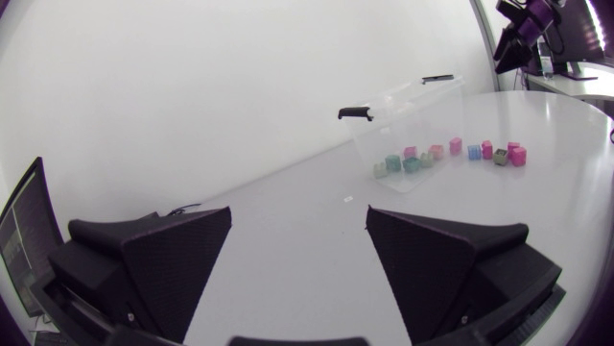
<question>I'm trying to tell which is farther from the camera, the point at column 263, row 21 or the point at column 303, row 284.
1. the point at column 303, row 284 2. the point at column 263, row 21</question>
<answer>2. the point at column 263, row 21</answer>
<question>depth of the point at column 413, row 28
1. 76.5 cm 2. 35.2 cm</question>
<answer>1. 76.5 cm</answer>
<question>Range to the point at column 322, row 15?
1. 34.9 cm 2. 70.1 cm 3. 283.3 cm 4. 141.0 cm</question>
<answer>2. 70.1 cm</answer>
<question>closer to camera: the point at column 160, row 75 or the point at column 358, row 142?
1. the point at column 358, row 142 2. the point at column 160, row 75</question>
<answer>1. the point at column 358, row 142</answer>
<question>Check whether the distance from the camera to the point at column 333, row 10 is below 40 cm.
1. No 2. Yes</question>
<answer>1. No</answer>
